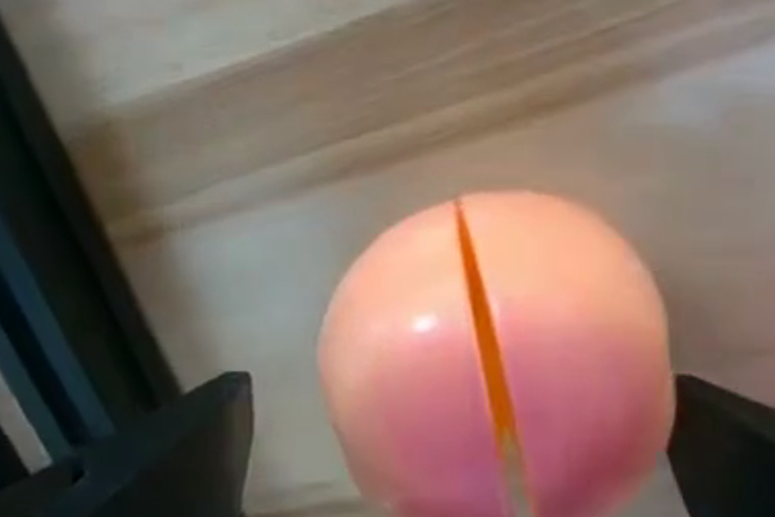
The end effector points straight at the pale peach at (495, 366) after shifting 0.2cm right and 1.7cm up.
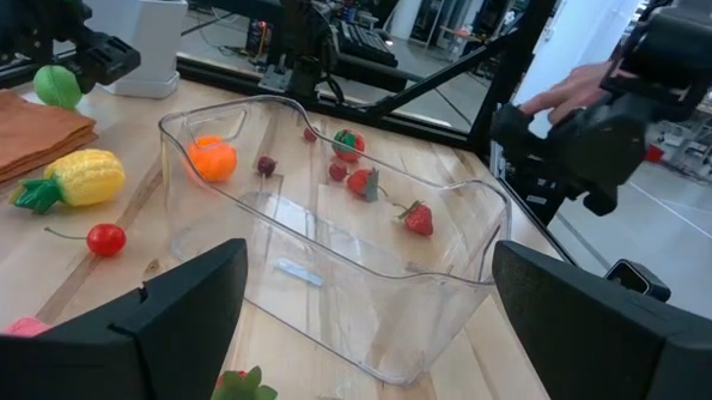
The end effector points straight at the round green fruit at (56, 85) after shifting 29.9cm left and 2.1cm up.
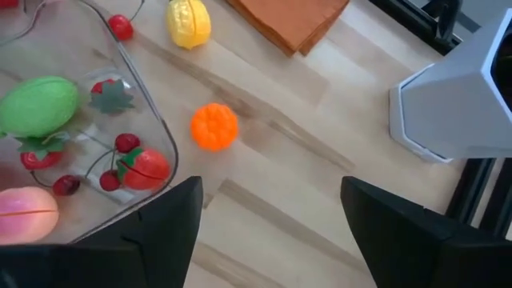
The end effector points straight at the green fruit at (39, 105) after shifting 21.1cm left and 0.6cm up.
